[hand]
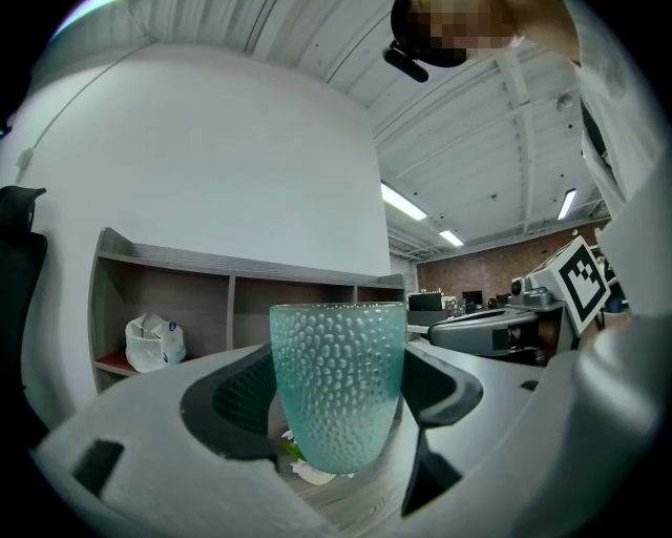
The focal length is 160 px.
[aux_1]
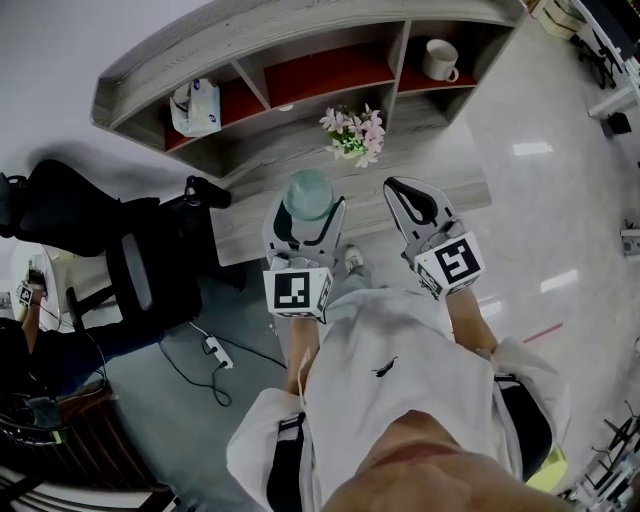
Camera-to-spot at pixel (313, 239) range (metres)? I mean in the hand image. About 0.54 m.
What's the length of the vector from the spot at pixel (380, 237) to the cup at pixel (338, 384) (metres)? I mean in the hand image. I'd say 0.74 m.
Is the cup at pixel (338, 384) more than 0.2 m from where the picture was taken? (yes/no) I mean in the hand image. No.
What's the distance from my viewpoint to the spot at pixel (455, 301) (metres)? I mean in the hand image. Around 2.12 m.
